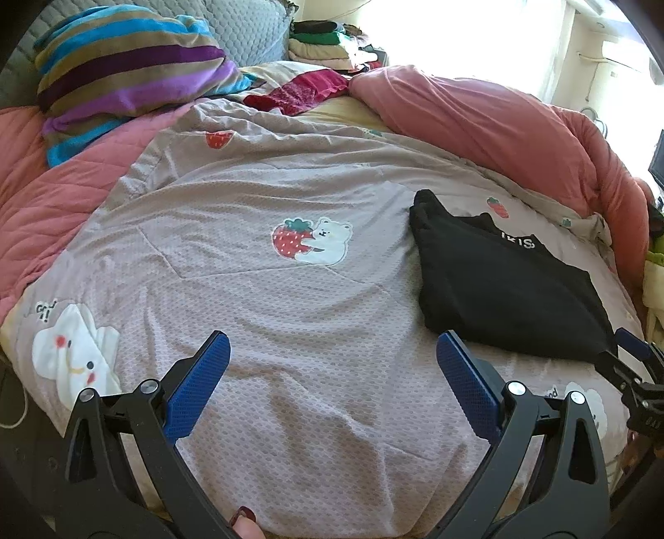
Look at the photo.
How far does the garment located at <506, 290> lie from the point of view of this shot in centimetres? 25.5
What is the Euclidean distance between the puffy pink duvet located at <498, 125> and the garment located at <506, 290> in centimetres? 46.6
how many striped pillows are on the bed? There is one striped pillow.
Checking: how far is the puffy pink duvet located at <498, 125> from my camera right now in centimetres? 45.5
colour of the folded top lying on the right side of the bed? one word Black
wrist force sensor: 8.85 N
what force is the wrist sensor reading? The wrist force sensor reads 8.85 N.
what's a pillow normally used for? It's normally used to support the head while resting or sleeping.
